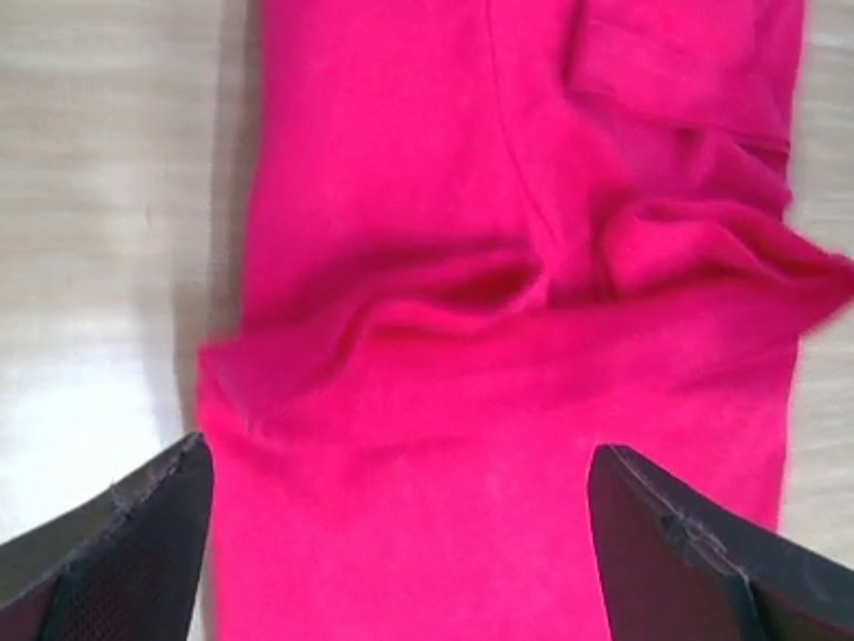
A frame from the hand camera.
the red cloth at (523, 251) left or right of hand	right
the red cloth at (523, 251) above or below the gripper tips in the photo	above
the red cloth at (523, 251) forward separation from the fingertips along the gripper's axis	12 cm
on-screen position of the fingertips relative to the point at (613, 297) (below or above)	below
